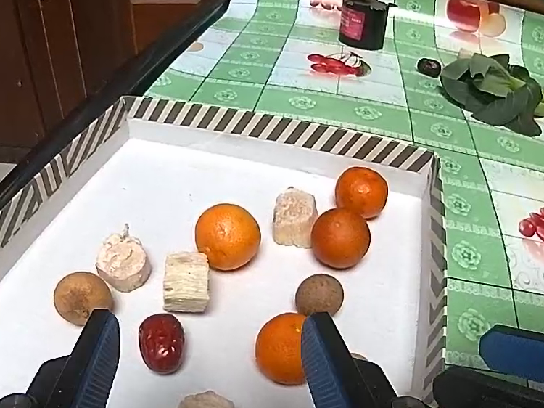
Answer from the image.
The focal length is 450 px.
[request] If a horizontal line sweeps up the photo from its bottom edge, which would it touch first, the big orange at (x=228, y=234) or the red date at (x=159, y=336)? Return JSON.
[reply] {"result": "the red date"}
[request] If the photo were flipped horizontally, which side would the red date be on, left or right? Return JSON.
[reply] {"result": "right"}
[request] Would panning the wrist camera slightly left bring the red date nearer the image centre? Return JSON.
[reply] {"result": "yes"}
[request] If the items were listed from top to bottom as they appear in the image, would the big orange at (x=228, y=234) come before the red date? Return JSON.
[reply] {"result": "yes"}
